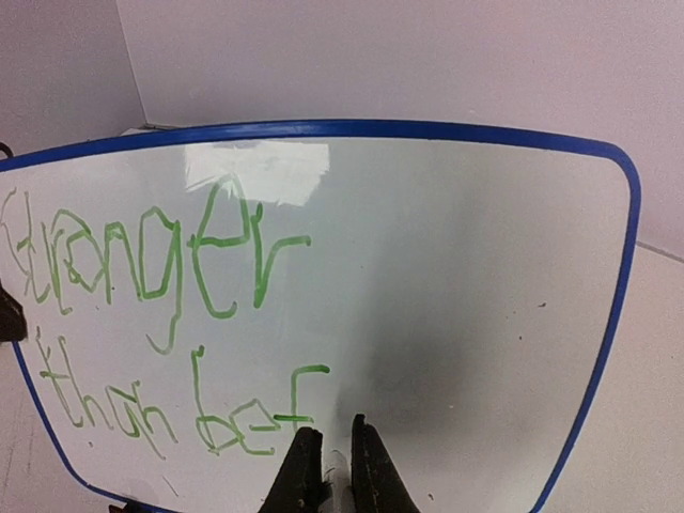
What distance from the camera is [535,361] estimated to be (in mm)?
133

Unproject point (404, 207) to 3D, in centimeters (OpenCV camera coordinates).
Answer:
(2.3, -1.7, 12.0)

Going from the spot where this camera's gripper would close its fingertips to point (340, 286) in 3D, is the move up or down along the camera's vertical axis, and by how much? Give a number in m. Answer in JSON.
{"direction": "up", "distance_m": 0.041}

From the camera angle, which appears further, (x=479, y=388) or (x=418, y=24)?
(x=418, y=24)

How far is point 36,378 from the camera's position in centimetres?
15.5

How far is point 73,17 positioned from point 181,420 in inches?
26.86

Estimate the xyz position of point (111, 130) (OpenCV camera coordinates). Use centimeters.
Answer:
(-44.3, -25.2, 61.1)

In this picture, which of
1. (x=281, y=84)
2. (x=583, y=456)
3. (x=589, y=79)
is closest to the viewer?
(x=583, y=456)

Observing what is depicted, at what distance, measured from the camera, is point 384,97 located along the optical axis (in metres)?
0.446

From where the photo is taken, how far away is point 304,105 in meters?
0.508

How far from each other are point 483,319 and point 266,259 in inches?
3.26

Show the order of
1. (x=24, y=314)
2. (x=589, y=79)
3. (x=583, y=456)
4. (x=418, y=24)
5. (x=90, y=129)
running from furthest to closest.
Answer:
(x=90, y=129)
(x=418, y=24)
(x=589, y=79)
(x=583, y=456)
(x=24, y=314)

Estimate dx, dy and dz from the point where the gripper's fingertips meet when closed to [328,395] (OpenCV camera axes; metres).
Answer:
(-0.005, 0.005, 0.048)

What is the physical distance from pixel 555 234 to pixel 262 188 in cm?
10.6

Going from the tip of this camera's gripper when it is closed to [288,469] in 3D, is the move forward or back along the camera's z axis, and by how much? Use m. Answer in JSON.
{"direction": "back", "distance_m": 0.023}

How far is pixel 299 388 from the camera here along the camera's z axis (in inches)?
5.59

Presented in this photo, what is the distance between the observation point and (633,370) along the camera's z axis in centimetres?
24.8

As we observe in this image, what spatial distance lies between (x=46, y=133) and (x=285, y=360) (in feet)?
2.095

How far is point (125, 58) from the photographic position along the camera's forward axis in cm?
57.6

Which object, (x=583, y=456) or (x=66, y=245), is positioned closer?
(x=66, y=245)

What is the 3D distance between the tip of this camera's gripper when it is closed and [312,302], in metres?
0.052

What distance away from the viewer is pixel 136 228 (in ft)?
0.418

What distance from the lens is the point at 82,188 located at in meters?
0.124

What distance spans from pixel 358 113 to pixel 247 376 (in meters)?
0.424

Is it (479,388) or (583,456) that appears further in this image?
(583,456)

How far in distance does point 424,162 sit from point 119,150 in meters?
0.112

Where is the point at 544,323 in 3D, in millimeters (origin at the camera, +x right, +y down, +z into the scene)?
(83, 26, 128)
